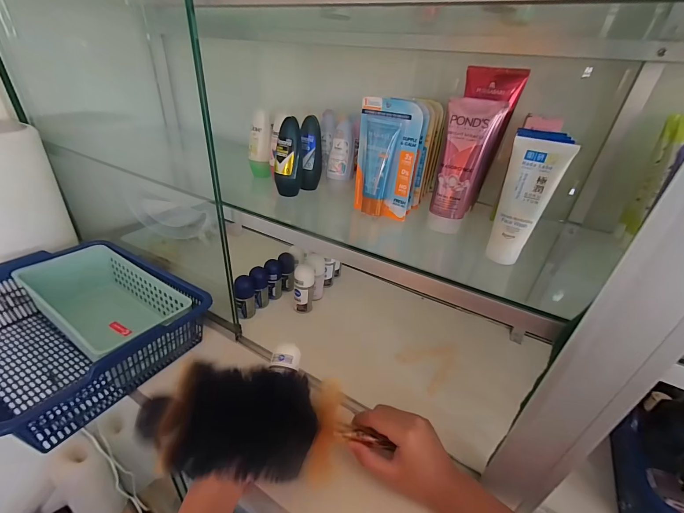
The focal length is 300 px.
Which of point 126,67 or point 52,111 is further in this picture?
point 126,67

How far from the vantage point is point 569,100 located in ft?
1.50

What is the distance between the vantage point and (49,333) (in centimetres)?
50.4

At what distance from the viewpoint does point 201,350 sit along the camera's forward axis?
504mm

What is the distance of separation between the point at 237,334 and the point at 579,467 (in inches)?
20.75

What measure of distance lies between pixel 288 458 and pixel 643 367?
0.39m

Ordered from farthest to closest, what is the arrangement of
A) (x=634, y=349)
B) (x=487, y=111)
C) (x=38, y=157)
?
(x=38, y=157) → (x=487, y=111) → (x=634, y=349)

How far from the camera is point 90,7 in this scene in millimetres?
611

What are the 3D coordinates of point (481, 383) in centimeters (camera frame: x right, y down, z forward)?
(22.0, 20.0, 47.7)

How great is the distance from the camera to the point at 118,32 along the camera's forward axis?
2.205ft

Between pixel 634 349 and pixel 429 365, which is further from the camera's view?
pixel 429 365

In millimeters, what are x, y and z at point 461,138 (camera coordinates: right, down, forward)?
(139, -138, 354)

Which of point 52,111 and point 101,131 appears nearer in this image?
point 52,111

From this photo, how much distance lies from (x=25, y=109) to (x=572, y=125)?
3.121 feet

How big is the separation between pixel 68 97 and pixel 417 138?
72.4 centimetres

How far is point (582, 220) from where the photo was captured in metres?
0.47

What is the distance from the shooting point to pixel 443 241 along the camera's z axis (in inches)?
16.60

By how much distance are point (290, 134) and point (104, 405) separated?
44.8cm

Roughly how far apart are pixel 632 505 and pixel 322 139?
0.62 metres

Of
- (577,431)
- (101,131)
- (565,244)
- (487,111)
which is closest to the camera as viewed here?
(577,431)

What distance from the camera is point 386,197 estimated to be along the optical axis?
0.42 meters

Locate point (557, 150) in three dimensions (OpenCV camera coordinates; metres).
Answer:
(0.205, -0.100, 0.287)

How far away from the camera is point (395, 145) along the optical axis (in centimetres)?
37.5
